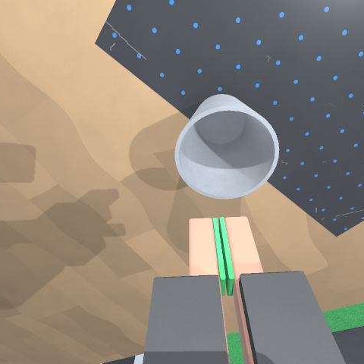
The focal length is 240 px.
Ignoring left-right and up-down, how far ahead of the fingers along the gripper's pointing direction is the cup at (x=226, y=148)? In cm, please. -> 13.9
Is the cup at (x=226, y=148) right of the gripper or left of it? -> right
